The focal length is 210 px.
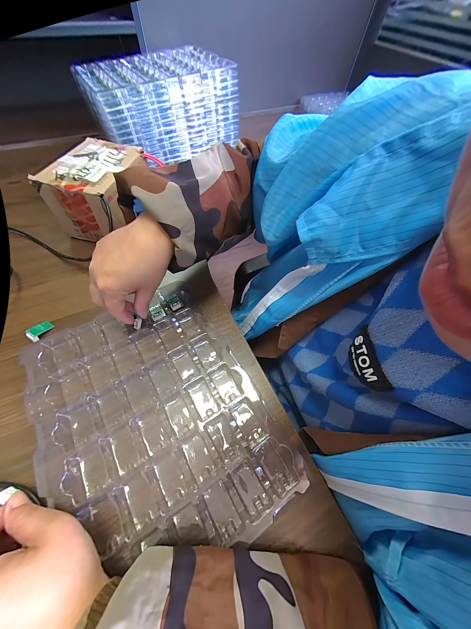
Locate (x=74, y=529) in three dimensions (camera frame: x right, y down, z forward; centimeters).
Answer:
(-11.5, 15.3, 15.2)

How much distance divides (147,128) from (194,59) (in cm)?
19.7

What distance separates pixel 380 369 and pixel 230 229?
21.8cm

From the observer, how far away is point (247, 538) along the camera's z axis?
177 millimetres

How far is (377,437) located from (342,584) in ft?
0.351

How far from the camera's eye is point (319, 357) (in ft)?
0.766

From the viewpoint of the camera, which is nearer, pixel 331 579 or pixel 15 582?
pixel 15 582

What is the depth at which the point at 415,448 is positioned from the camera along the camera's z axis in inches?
5.31

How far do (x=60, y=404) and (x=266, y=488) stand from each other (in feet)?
0.760

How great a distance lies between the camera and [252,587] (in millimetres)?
142

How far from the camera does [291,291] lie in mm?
232

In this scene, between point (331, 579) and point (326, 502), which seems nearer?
point (331, 579)

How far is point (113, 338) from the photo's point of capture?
0.279 metres

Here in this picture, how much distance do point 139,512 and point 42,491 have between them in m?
0.091

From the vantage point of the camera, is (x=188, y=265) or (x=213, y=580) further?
(x=188, y=265)

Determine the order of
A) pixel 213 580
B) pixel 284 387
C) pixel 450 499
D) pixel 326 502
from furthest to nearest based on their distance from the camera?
1. pixel 284 387
2. pixel 326 502
3. pixel 213 580
4. pixel 450 499

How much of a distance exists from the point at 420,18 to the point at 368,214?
116.7 centimetres

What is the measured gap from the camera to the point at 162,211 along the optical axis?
0.663 ft

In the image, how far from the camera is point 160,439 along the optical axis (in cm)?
22.1

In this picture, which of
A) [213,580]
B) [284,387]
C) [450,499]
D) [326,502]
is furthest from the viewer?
[284,387]

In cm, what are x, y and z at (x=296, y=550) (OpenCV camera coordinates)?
(5.2, 20.2, 18.4)

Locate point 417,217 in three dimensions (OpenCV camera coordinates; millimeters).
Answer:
(115, -61, 135)

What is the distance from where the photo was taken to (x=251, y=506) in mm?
194
